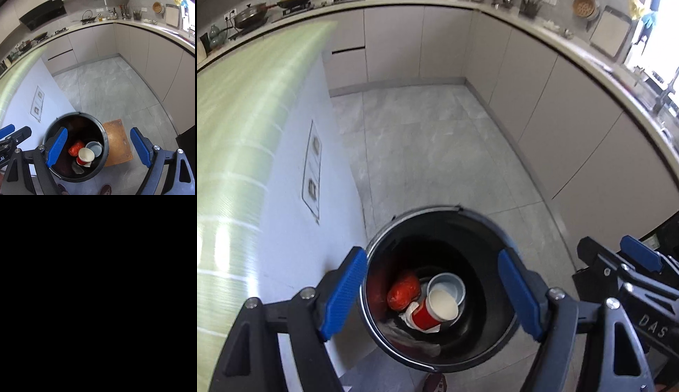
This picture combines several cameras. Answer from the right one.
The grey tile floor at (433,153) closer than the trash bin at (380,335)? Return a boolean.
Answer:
False
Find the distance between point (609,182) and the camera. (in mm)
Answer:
704 millimetres
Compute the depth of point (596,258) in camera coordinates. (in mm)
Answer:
110 millimetres
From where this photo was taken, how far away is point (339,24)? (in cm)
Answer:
102.5 centimetres
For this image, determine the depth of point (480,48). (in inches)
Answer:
53.7 inches
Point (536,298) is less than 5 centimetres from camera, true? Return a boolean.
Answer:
False
